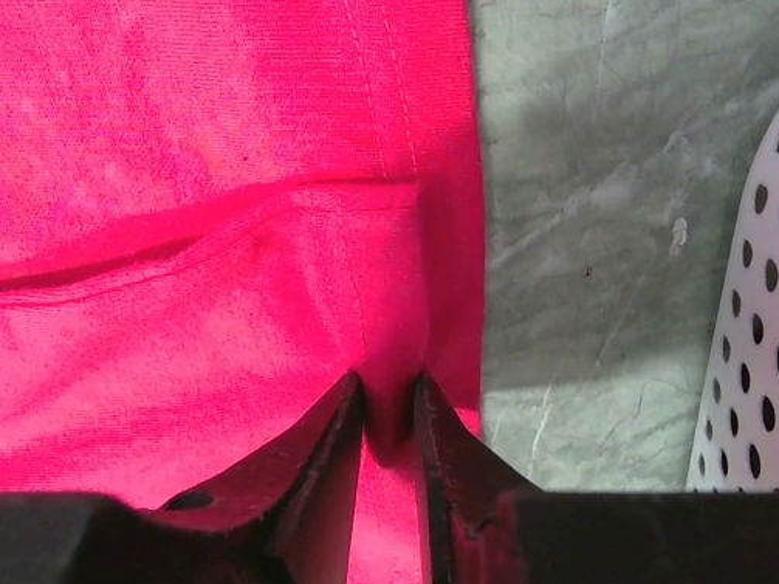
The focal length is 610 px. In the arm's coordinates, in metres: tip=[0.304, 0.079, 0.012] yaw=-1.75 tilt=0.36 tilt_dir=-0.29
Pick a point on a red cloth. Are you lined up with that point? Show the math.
Red cloth: at (191, 191)
Going straight down, the gripper lands at: (387, 391)
Error right in the picture ≈ -0.039 m
Error up in the picture ≈ 0.051 m
Picture right, in the arm's axes = (cos(yaw), sin(yaw)) = (cos(-1.75), sin(-1.75)) = (-0.178, -0.984)
Picture up, in the arm's axes = (-sin(yaw), cos(yaw)) = (0.984, -0.178)
Move = error right · picture right + error up · picture up = -0.039 · (-0.178, -0.984) + 0.051 · (0.984, -0.178) = (0.057, 0.029) m
New position = tip + move = (0.304, 0.079) + (0.057, 0.029) = (0.361, 0.108) m
Distance to move = √(0.057² + 0.029²) = 0.064 m
Lined up (within 0.02 m)? 0.064 ≥ 0.02, so no
